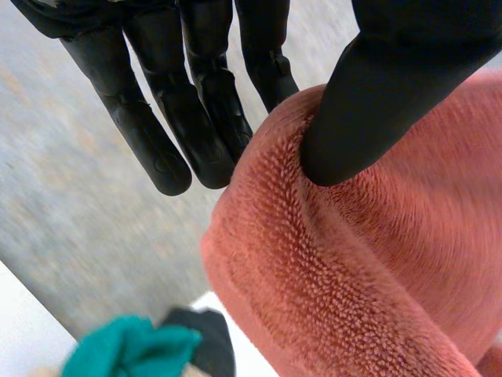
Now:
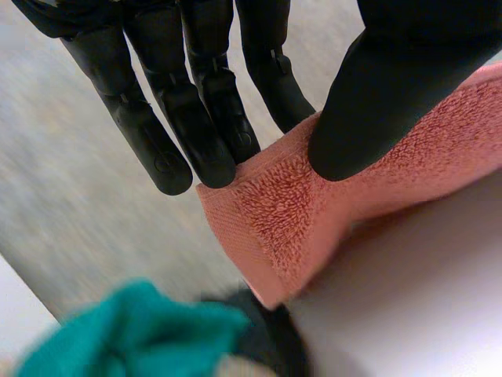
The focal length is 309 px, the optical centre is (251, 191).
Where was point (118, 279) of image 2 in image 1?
[110, 296]
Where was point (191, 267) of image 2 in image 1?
[167, 287]
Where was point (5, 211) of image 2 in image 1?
[24, 248]
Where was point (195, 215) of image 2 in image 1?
[171, 249]
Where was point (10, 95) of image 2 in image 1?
[28, 160]
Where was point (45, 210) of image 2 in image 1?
[55, 246]
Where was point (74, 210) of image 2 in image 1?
[77, 246]
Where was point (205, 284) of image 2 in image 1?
[177, 299]
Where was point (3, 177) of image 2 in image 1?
[22, 222]
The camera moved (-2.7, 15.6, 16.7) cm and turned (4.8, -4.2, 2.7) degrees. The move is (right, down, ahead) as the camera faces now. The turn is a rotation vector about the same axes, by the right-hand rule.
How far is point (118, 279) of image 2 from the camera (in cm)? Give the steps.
In image 1: (110, 296)
Lens distortion: small
Corrected for the turn = (110, 296) rotated by (-4.8, 4.2, -2.7) degrees = (138, 328)
Shift in y = 328 - 279 = 49 px
Pixels from centre = 328 - 191 = 137 px
Depth = (focal length * move down - pixels from centre * move ahead) / shift = (309 * 15.6 - 137 * 16.7) / 49 = (4820.4 - 2287.9) / 49 = 2532.5 / 49 = 51.7 cm
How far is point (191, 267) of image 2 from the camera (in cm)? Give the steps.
In image 1: (167, 287)
Lens distortion: small
Corrected for the turn = (167, 287) rotated by (-4.8, 4.2, -2.7) degrees = (194, 318)
Shift in y = 318 - 267 = 51 px
Pixels from centre = 318 - 191 = 127 px
Depth = (focal length * move down - pixels from centre * move ahead) / shift = (309 * 15.6 - 127 * 16.7) / 51 = (4820.4 - 2120.9) / 51 = 2699.5 / 51 = 52.9 cm
